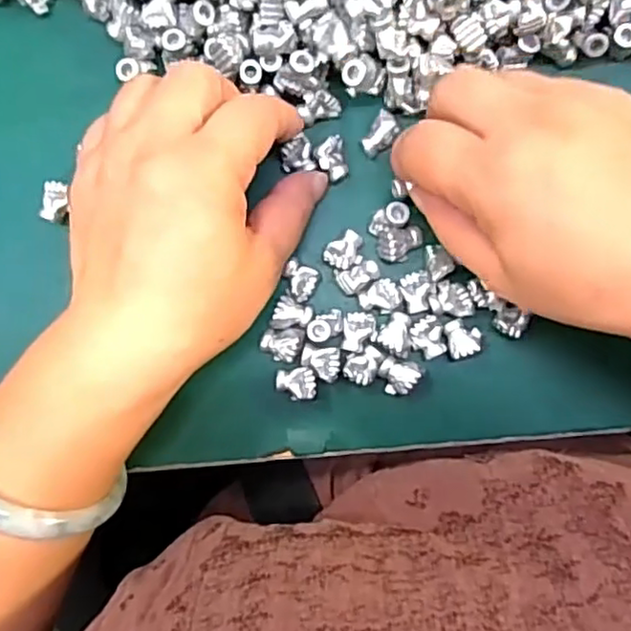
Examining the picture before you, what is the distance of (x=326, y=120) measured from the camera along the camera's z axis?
0.919ft

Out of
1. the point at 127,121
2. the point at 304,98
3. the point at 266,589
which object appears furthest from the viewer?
the point at 304,98

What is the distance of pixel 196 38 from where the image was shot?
0.886 feet

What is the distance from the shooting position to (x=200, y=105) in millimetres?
233

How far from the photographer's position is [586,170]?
0.643 ft

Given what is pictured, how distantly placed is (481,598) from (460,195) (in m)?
0.121

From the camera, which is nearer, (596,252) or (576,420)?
(596,252)

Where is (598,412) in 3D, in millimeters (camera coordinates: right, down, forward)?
(120, 41, 277)

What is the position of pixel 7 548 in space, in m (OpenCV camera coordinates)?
(-0.108, 0.082, 0.230)

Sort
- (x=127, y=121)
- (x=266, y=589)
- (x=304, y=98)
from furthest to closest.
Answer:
(x=304, y=98)
(x=127, y=121)
(x=266, y=589)

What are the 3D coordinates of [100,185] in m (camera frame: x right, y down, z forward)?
(-0.075, -0.045, 0.228)

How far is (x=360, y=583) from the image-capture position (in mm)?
186

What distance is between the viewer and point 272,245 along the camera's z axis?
24.5 cm

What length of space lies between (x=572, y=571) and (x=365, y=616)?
5.7 centimetres

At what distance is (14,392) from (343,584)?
0.133 meters

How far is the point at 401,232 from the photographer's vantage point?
270 mm

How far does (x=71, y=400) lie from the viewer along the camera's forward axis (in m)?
0.225

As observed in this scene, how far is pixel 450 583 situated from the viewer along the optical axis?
182 millimetres

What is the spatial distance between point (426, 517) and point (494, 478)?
0.027 meters

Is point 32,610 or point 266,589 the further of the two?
point 32,610

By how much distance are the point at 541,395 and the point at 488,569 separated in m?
0.113

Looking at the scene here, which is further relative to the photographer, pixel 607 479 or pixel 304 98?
pixel 304 98

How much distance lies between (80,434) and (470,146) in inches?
6.30
